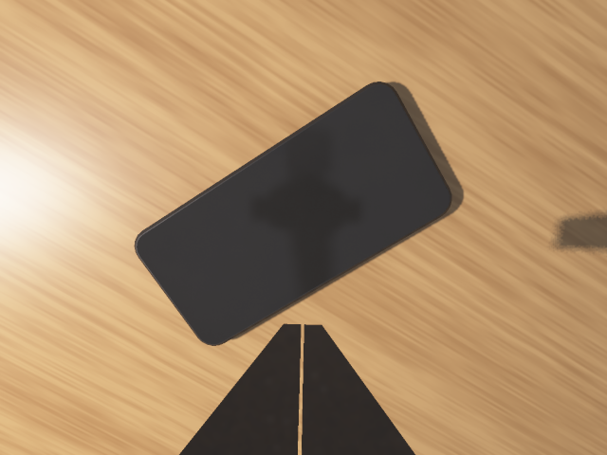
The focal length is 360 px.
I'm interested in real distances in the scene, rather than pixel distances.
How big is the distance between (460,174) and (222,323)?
14.4 centimetres

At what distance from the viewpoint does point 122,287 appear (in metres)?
0.196

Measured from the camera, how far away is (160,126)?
179 mm

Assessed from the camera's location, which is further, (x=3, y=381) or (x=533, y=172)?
(x=3, y=381)

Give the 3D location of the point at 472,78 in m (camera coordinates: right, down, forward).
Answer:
(0.081, -0.071, 0.172)

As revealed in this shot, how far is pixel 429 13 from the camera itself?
16.7 centimetres

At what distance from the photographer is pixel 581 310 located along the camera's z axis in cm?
19.5

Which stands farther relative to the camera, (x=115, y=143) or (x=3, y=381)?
(x=3, y=381)

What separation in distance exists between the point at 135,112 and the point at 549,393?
27.0 centimetres

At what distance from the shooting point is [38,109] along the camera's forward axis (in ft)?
0.583

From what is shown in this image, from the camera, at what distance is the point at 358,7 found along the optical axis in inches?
6.57

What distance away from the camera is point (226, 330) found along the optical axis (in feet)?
0.627

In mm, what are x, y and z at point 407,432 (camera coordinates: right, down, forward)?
(61, 120, 212)

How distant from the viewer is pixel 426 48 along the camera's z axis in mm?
170

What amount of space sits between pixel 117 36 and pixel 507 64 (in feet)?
0.606

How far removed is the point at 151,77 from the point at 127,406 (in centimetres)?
18.2

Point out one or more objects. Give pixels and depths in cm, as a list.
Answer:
- phone (296, 216): 17.9 cm

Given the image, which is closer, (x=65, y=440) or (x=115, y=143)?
(x=115, y=143)
